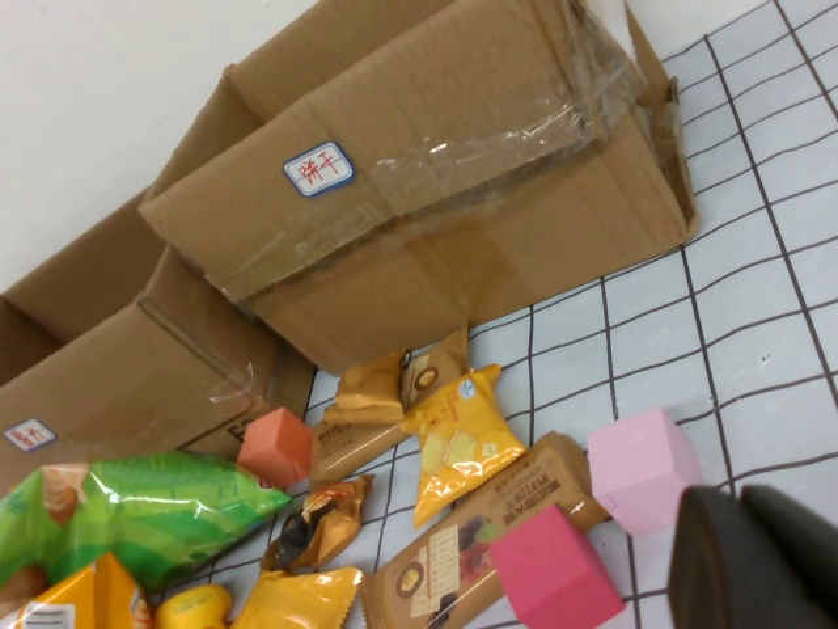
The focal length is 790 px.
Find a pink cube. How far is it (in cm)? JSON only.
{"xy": [642, 471], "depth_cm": 33.0}
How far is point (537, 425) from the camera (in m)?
0.433
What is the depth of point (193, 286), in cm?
51.4
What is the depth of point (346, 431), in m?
0.505
